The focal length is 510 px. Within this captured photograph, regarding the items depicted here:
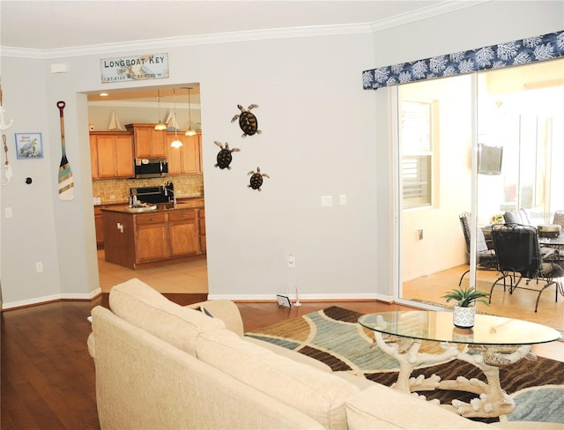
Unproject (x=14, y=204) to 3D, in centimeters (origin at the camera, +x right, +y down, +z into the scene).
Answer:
(-301, -11, 579)

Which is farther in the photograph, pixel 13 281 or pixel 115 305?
pixel 13 281

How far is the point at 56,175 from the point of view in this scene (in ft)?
19.7

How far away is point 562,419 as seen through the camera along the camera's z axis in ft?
9.82

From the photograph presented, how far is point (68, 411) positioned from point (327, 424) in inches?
96.6

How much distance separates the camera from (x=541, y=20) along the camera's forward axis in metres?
4.07

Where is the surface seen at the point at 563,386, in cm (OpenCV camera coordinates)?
(187, 114, 342)

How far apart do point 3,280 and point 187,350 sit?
4538mm

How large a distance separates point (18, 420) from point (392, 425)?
2790 millimetres

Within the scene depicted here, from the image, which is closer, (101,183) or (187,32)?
(187,32)

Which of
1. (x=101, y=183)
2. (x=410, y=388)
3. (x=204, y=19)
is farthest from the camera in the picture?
(x=101, y=183)

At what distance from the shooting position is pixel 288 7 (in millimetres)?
4645

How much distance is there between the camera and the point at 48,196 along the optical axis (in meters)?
6.00

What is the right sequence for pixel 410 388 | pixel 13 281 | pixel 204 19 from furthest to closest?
pixel 13 281, pixel 204 19, pixel 410 388

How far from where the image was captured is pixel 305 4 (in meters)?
4.61

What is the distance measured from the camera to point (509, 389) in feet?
11.2

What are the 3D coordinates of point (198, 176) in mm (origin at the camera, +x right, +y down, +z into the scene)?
(-1816, -836, 11211)

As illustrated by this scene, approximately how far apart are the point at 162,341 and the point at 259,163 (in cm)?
358

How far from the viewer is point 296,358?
2.90 meters

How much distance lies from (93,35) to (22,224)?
2271mm

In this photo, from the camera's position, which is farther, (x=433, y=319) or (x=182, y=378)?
(x=433, y=319)

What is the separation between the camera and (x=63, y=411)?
130 inches

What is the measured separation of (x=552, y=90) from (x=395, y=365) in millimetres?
2583
